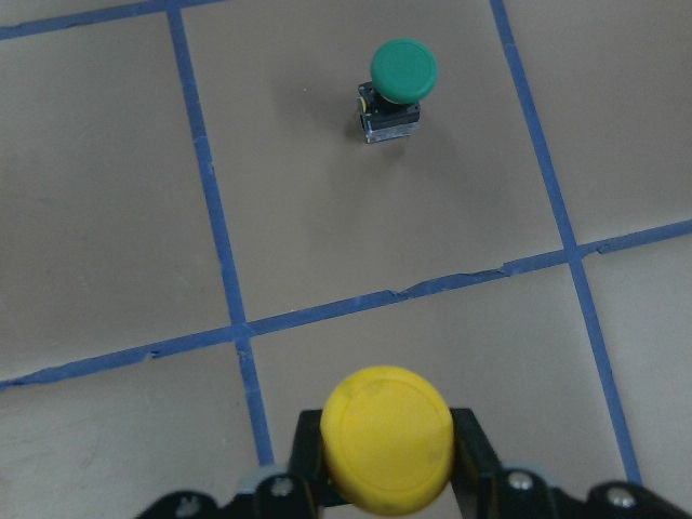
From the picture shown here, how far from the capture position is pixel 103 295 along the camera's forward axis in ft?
1.091

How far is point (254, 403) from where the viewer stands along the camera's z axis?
13.04 inches

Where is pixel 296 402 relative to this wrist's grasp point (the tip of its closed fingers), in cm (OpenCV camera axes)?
(-4.6, 3.7, 17.3)

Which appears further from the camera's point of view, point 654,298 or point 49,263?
point 654,298

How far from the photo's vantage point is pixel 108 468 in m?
0.320

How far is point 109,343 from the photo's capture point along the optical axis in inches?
12.96

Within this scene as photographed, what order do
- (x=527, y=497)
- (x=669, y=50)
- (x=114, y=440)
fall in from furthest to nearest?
(x=669, y=50) → (x=114, y=440) → (x=527, y=497)

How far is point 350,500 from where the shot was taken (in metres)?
0.136

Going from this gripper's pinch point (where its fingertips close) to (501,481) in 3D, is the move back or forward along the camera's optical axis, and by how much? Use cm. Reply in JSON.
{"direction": "back", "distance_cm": 4.7}

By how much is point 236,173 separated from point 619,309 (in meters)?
0.286

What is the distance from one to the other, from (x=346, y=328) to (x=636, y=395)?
0.683 feet

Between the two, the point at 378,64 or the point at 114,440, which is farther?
the point at 114,440

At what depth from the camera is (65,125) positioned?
343mm

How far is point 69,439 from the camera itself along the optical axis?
32.0 centimetres

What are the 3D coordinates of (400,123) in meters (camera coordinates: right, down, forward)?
(0.035, -0.090, 0.334)

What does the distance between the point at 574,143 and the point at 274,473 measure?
0.338 metres

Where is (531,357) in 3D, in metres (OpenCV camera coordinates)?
(0.127, 0.068, 0.348)

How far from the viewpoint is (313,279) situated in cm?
34.4

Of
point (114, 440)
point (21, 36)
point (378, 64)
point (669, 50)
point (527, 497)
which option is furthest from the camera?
point (669, 50)

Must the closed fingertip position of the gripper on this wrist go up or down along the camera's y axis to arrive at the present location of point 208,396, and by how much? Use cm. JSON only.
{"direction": "down", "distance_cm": 3.2}

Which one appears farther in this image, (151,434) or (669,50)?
(669,50)

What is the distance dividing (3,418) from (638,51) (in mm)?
516

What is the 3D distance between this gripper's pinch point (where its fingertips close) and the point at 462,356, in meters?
0.196

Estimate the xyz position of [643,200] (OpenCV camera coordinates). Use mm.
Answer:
(216, -43, 367)

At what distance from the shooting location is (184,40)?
35.6cm

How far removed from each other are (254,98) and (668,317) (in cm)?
33.3

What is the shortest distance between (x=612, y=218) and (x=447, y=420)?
0.283 meters
